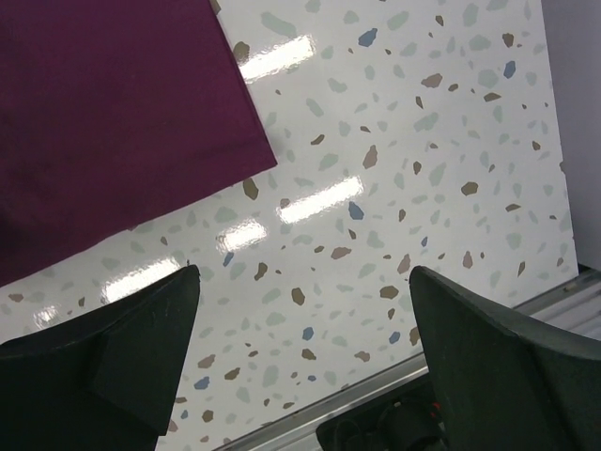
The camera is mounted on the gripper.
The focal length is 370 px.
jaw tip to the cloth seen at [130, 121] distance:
23.3 cm
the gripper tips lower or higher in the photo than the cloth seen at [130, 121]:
lower
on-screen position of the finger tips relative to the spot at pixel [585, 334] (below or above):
above
